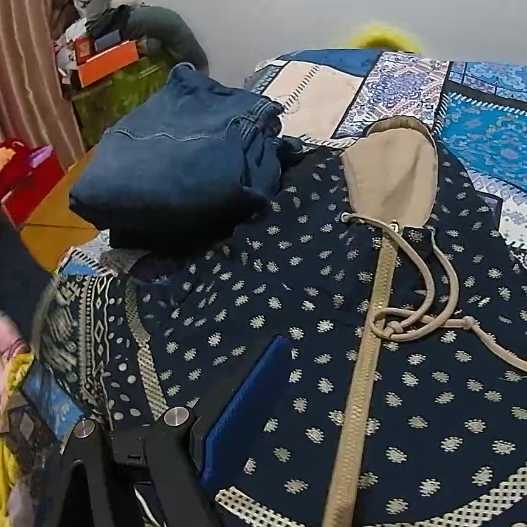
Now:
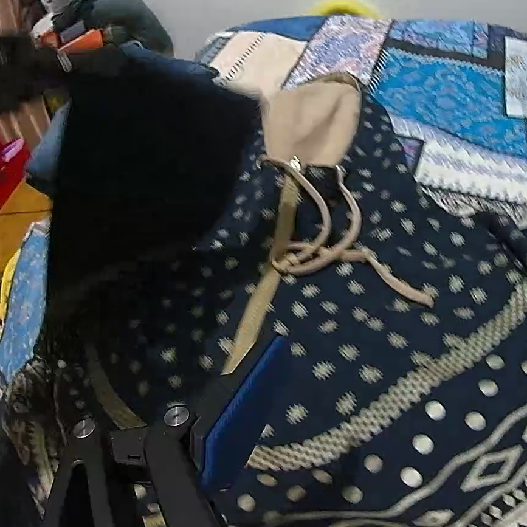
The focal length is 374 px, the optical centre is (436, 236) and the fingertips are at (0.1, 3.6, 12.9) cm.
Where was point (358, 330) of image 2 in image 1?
[476, 401]
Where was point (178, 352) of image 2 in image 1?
[279, 422]
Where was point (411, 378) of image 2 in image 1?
out of view
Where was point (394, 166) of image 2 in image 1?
[485, 229]
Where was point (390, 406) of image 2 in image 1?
out of view
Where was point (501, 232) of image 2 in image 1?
out of view
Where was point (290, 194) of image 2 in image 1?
[388, 257]
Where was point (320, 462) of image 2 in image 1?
out of view
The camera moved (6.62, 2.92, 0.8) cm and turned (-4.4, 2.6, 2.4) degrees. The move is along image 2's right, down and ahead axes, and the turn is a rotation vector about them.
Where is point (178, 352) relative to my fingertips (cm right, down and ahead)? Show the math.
Same point in image 1: (279, 422)
Lens distortion: too large to triangulate
Estimated depth: about 19.1 cm
Right of the camera: about -16.7 cm
Down from the camera: about 7.5 cm
Offset = (right, down, depth) - fingertips = (-16.7, 7.5, 19.1) - (0.1, 3.6, 12.9) = (-16.8, 3.9, 6.2) cm
If I closed now, would that point be between the fingertips? no
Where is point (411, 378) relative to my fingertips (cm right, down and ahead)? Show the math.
Same point in image 1: out of view, so can't triangulate
Estimated depth: about 17.3 cm
Right of the camera: about -1.2 cm
Down from the camera: about 6.9 cm
Offset = (right, down, depth) - fingertips = (-1.2, 6.9, 17.3) - (0.1, 3.6, 12.9) = (-1.3, 3.3, 4.4) cm
If I closed now, would that point be between the fingertips? no
